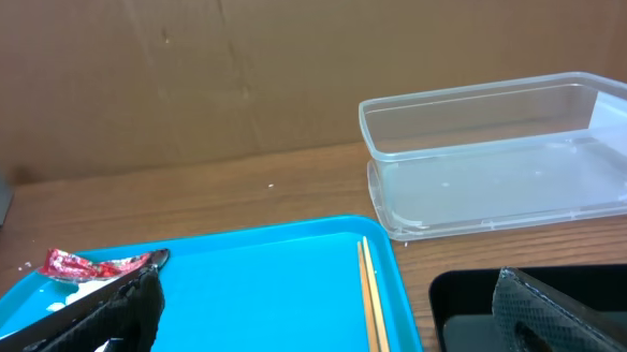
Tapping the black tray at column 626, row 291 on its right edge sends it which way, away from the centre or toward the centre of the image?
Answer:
toward the centre
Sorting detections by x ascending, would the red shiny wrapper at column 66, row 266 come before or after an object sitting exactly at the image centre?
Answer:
before
